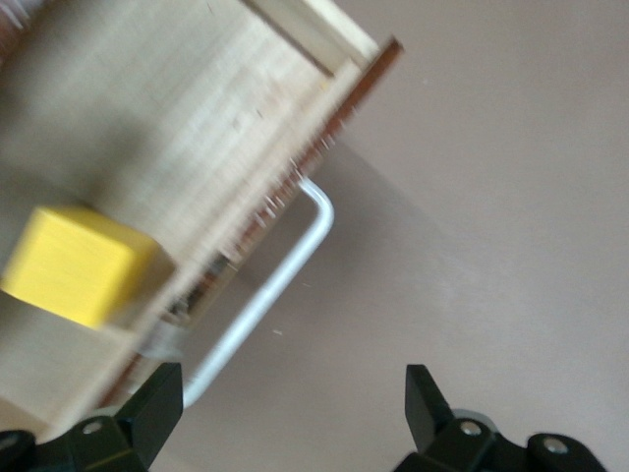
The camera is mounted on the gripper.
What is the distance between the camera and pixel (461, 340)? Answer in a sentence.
Seen from the camera, pixel (461, 340) lies at a depth of 40.8 centimeters.
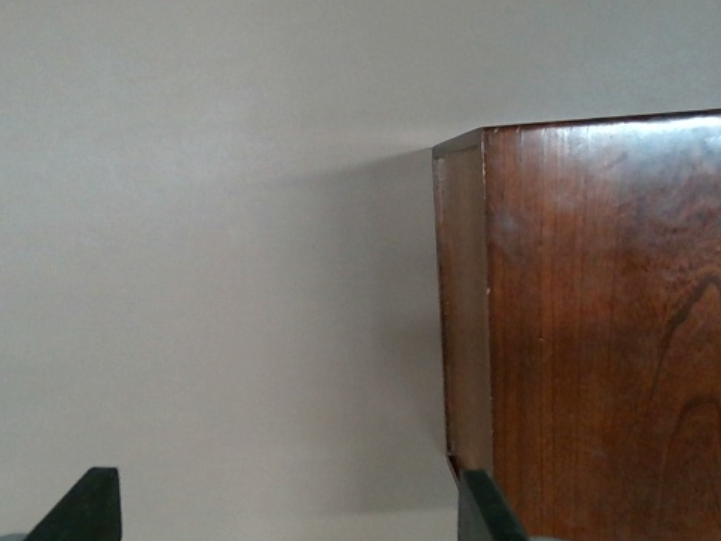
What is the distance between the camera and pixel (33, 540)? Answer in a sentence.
Seen from the camera, pixel (33, 540) lies at a depth of 11.5 centimeters.
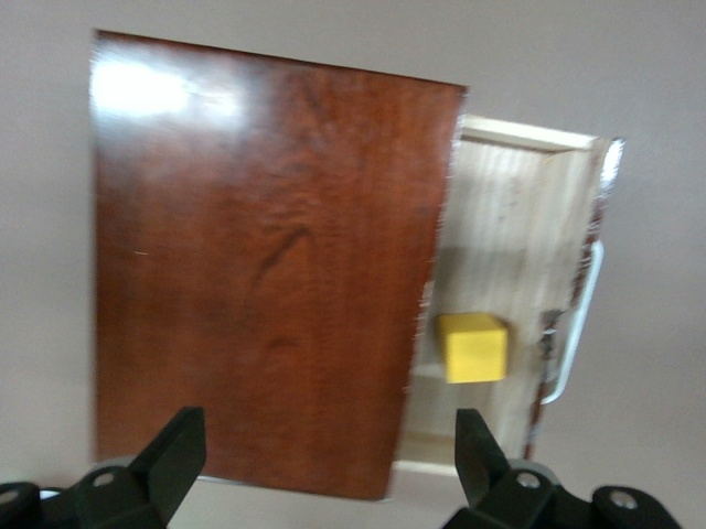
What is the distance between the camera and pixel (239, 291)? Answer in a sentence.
Seen from the camera, pixel (239, 291) lies at a depth of 32.6 centimeters.
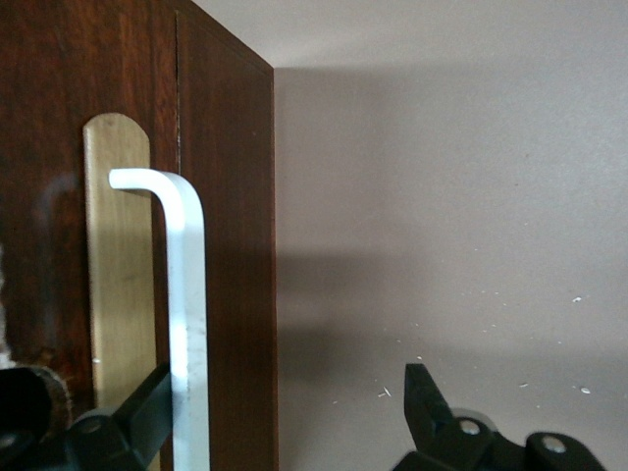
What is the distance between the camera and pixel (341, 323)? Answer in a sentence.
Seen from the camera, pixel (341, 323) lies at a depth of 27.5 centimeters.
